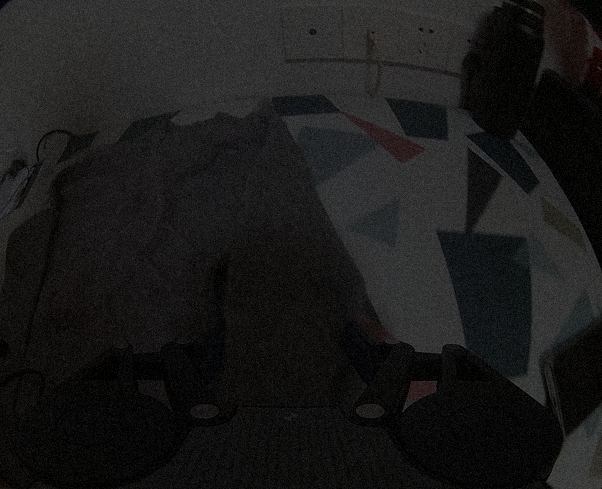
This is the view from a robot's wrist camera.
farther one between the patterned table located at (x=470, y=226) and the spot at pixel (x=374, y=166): spot at pixel (x=374, y=166)
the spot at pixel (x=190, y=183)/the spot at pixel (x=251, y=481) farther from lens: spot at pixel (x=190, y=183)
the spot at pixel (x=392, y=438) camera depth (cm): 4.6
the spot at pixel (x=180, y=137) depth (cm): 33.0
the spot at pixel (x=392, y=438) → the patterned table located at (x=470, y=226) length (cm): 25.5
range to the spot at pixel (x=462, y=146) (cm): 29.9
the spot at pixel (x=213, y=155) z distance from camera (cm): 30.2
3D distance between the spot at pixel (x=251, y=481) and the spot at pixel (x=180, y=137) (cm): 38.2
